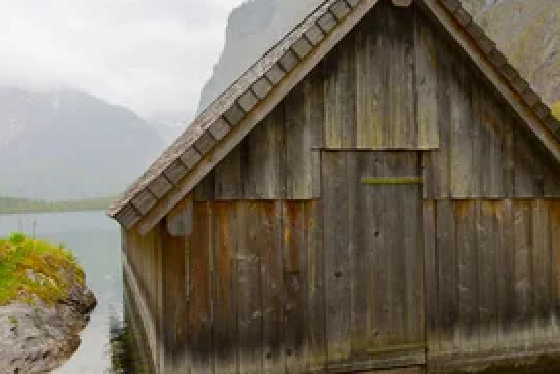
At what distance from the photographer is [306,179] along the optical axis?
8444 millimetres

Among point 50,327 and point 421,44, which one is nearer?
point 421,44

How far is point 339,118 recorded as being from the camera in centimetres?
858

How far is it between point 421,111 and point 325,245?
2.71m

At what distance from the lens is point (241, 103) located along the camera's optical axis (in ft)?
23.8

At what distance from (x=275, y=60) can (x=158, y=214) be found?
8.73 ft

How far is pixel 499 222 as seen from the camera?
32.1 feet

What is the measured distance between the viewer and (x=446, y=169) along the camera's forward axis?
9.32m

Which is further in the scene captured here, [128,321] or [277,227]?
[128,321]

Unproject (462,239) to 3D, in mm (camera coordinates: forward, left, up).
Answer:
(9528, -3073, -877)

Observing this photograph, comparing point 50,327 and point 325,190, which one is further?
point 50,327

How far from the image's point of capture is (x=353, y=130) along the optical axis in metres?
8.67

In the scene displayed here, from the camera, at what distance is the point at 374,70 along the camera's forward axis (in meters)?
8.74

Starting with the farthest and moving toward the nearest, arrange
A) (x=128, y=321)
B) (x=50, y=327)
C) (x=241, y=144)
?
(x=128, y=321) > (x=50, y=327) > (x=241, y=144)

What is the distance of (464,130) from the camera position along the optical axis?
30.8 ft

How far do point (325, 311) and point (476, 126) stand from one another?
4059 millimetres

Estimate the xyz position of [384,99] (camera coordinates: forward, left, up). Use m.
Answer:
(8.84, -1.64, 1.41)

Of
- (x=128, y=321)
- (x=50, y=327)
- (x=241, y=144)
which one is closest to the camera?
(x=241, y=144)

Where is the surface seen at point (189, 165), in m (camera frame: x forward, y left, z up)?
(7.01, 1.19, 0.29)

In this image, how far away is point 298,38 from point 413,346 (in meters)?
5.33

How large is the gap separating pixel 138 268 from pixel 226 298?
21.0 ft

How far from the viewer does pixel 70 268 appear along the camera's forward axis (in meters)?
21.6

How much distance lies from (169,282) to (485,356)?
5693 mm
